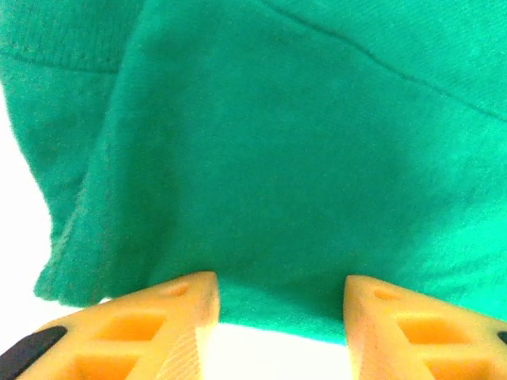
From the fingertips, how would one move along the gripper's axes to arrive at the hem at (284, 315)?

Right: 1 mm, then down: 6 mm, then back: 2 mm.

